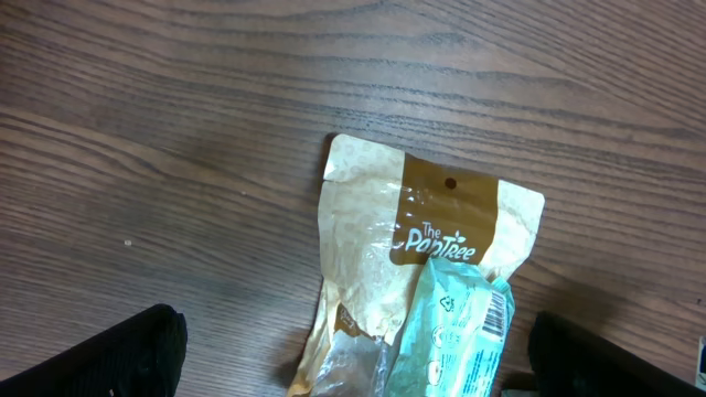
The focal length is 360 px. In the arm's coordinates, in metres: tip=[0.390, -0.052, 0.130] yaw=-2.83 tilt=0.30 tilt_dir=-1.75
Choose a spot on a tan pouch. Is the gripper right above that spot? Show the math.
Tan pouch: pixel (408, 208)
Where the gripper would land: (324, 223)
Offset right in the picture ≈ 0.047 m
Offset up in the picture ≈ 0.008 m
Picture right, in the arm's axes = (cos(yaw), sin(yaw)) = (cos(-2.83), sin(-2.83)) = (-0.952, -0.307)
Picture up, in the arm's axes = (-sin(yaw), cos(yaw)) = (0.307, -0.952)
Move = offset right × picture right + offset up × picture up = 0.047 × (-0.952, -0.307) + 0.008 × (0.307, -0.952) = (-0.042, -0.022) m
Target = tip + move = (0.390, -0.052) + (-0.042, -0.022) = (0.348, -0.074) m
Distance to move = √((-0.042)² + (-0.022)²) = 0.047 m
Lined up (within 0.02 m)? 0.047 ≥ 0.02, so no
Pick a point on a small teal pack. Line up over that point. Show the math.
Small teal pack: pixel (457, 325)
Where the gripper would land: (324, 223)
Offset right in the picture ≈ 0.072 m
Offset up in the picture ≈ -0.056 m
Picture right, in the arm's axes = (cos(yaw), sin(yaw)) = (cos(-2.83), sin(-2.83)) = (-0.952, -0.307)
Picture up, in the arm's axes = (-sin(yaw), cos(yaw)) = (0.307, -0.952)
Move = offset right × picture right + offset up × picture up = 0.072 × (-0.952, -0.307) + (-0.056) × (0.307, -0.952) = (-0.086, 0.031) m
Target = tip + move = (0.390, -0.052) + (-0.086, 0.031) = (0.304, -0.021) m
Distance to move = √((-0.086)² + 0.031²) = 0.091 m
Lined up to begin with (within 0.02 m)? 0.091 ≥ 0.02, so no
